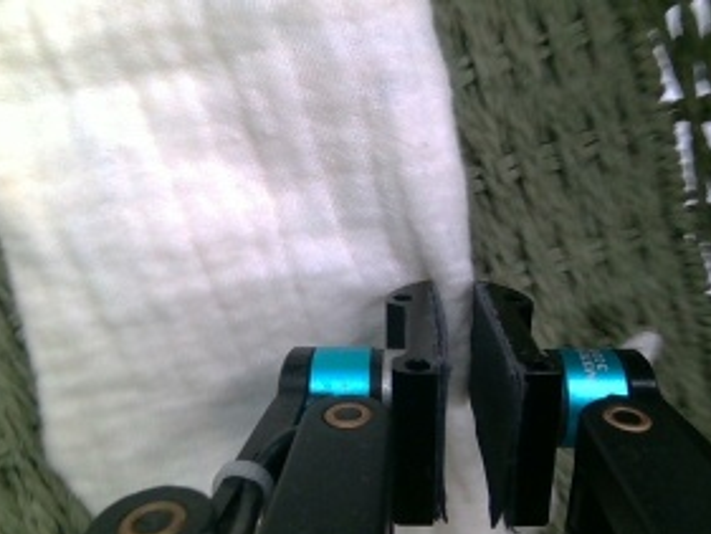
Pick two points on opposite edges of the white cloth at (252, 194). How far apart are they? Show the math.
Physical span ~ 9.5 cm
Opposite edges: (8, 259), (454, 142)
Span in the image = sqrt((454 - 8)**2 + (259 - 142)**2) = 461 px
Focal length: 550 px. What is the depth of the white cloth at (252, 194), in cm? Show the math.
Distance = focal length * physical span / span in the image = 550 * 9.5 / 461 = 11.3 cm
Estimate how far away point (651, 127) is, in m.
0.13
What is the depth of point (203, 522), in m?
0.06
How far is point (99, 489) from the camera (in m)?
0.12
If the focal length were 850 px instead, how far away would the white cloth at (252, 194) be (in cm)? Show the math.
Distance = focal length * physical span / span in the image = 850 * 9.5 / 461 = 17.5 cm
